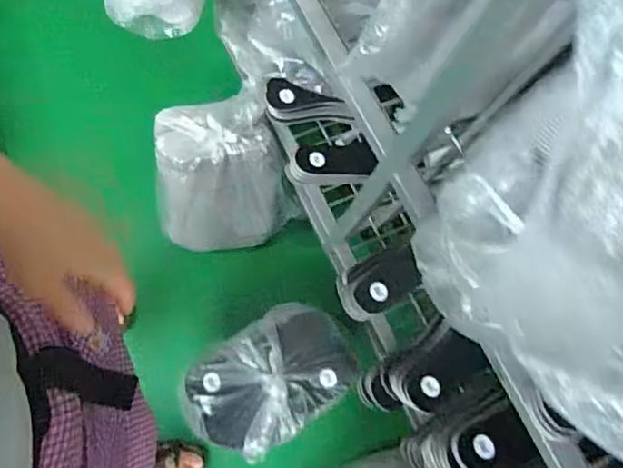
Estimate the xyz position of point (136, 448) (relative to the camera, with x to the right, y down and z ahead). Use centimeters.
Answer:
(-19.7, 23.4, 63.0)

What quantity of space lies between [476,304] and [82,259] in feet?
1.136

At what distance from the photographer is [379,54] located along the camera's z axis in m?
0.619

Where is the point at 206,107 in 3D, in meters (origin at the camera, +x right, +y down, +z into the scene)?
(-0.200, -0.239, 1.024)

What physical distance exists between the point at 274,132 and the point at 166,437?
0.613 meters

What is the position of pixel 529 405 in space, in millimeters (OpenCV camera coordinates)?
(201, 159, 602)

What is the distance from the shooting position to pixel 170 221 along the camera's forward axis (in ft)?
3.587

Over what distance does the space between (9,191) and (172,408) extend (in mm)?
881

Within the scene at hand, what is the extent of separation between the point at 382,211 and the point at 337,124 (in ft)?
0.610

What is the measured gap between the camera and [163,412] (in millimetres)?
1110

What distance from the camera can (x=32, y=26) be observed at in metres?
1.430

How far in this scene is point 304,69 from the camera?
1018 mm

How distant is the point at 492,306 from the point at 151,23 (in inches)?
25.10

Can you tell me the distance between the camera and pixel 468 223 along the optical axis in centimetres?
46.3

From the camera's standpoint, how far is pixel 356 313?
92.6 cm

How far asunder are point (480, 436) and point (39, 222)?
0.674 metres

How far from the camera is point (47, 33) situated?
1.455 metres

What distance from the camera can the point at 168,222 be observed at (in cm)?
109.3
